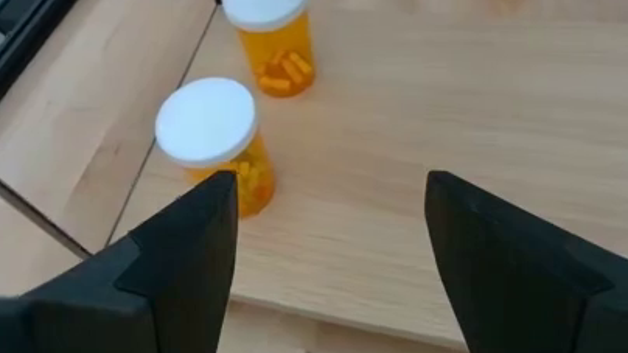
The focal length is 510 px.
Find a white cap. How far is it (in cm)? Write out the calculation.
Location: (205, 120)
Edge pixels: (156, 122), (255, 122)
Span in pixels = 255 - 156 = 99 px
Real span ~ 4.5 cm
Distance from the camera = focal length * real span / span in pixels = 510 * 4.5 / 99 = 23.2 cm
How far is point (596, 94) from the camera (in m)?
0.269
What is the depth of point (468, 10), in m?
0.382
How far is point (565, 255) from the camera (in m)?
0.067
